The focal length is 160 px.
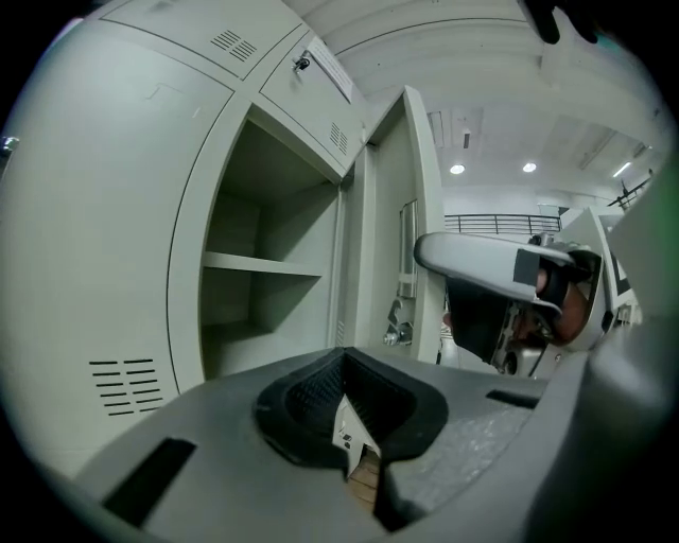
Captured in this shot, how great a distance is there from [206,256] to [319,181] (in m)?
0.352

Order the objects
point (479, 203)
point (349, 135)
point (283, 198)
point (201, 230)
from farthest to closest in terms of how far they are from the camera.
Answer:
point (479, 203) > point (283, 198) > point (349, 135) > point (201, 230)

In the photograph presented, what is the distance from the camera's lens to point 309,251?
41.1 centimetres

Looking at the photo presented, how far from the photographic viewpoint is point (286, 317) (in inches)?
17.10

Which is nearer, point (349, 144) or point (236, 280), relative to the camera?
point (349, 144)

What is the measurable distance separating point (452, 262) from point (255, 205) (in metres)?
0.655

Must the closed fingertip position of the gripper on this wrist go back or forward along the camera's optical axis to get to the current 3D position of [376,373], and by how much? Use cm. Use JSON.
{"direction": "back", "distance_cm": 4.2}

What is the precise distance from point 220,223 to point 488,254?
2.087ft

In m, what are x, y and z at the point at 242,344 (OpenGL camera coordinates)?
(-0.267, -0.201, -0.374)

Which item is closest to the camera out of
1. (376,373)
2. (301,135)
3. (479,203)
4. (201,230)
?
(376,373)

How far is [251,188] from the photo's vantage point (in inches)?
16.53

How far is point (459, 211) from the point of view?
5217 mm

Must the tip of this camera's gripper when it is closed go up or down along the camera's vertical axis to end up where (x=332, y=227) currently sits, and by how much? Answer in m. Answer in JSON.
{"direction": "up", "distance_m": 0.156}

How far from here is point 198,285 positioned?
0.127 metres

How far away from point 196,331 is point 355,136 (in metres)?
0.562

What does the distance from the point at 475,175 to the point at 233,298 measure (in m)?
7.629

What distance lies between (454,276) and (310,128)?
1.101ft

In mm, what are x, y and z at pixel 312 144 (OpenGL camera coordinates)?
(-52, 232, -249)

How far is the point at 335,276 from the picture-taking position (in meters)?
0.338

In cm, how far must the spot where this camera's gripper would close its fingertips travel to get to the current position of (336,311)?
22.6

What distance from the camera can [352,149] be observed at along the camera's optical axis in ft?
1.239

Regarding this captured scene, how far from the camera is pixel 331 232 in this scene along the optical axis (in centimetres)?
37.6

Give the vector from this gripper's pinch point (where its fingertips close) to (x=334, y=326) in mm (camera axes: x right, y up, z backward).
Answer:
(-21, -66, -222)

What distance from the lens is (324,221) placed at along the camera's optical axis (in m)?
0.394

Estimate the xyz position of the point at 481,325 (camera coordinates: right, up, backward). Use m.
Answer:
(0.112, -0.044, -0.100)

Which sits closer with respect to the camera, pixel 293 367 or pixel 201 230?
pixel 293 367

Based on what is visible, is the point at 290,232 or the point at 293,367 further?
the point at 290,232
